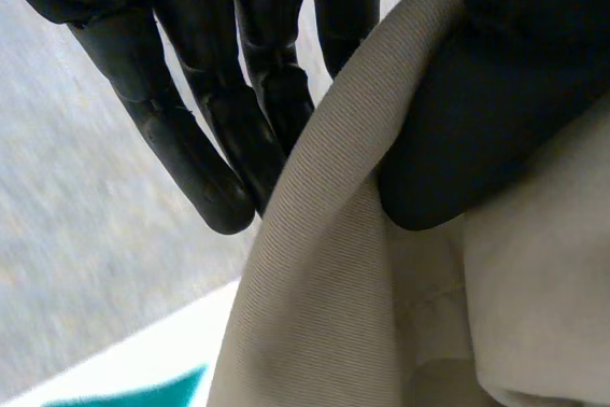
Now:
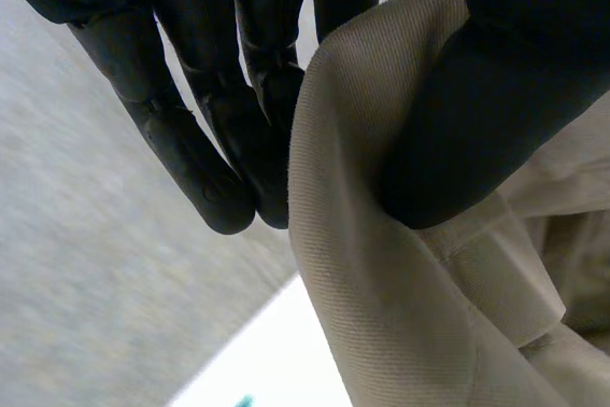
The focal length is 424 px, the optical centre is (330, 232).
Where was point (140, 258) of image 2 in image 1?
[138, 179]
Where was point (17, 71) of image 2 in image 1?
out of view
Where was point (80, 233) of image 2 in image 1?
[82, 131]
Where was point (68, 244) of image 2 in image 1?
[65, 140]
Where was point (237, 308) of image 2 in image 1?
[226, 264]
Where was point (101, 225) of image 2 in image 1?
[107, 131]
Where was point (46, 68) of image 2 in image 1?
out of view
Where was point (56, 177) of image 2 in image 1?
[73, 62]
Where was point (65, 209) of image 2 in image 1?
[72, 101]
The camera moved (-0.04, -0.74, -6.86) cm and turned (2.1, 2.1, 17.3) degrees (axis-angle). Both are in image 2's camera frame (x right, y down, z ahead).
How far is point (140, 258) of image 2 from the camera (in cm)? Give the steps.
In image 1: (138, 179)
Lens distortion: small
Without the rotation = (138, 179) rotated by (-2.1, -2.1, -17.3) degrees = (115, 256)
Disparity in x = 115 - 140 = -25 px
Pixels from centre = 115 - 330 = -215 px
Depth = (focal length × move right - pixels from centre × move ahead) / disparity = (424 × (-0.04) - (-215) × (-6.86)) / (-25) = (-16.96 - 1474.9) / (-25) = -1491.86 / (-25) = 59.7 cm
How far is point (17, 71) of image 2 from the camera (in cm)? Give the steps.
In image 1: out of view, so can't triangulate
Depth by eye ≈ 52.4 cm
